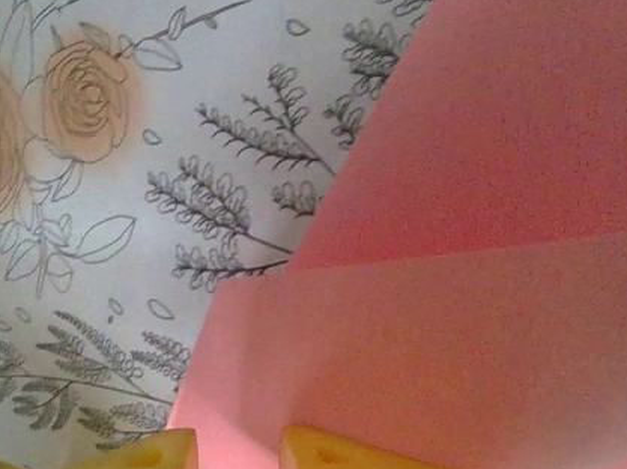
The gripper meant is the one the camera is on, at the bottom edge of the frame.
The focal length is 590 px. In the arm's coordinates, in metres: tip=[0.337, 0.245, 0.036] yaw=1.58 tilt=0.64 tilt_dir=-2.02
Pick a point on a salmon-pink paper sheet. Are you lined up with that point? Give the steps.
Salmon-pink paper sheet: at (540, 113)
Going straight down, the gripper lands at: (240, 456)
Gap right in the picture ≈ 0.038 m
Gap up in the picture ≈ 0.053 m
Picture right, in the arm's axes = (cos(yaw), sin(yaw)) = (cos(1.58), sin(1.58)) = (-0.009, 1.000)
Picture up, in the arm's axes = (-sin(yaw), cos(yaw)) = (-1.000, -0.009)
Move = gap right × picture right + gap up × picture up = 0.038 × (-0.009, 1.000) + 0.053 × (-1.000, -0.009) = (-0.053, 0.038) m
New position = tip + move = (0.337, 0.245) + (-0.053, 0.038) = (0.284, 0.283) m
Distance to move = √((-0.053)² + 0.038²) = 0.065 m
Lined up (within 0.02 m)? 0.065 ≥ 0.02, so no
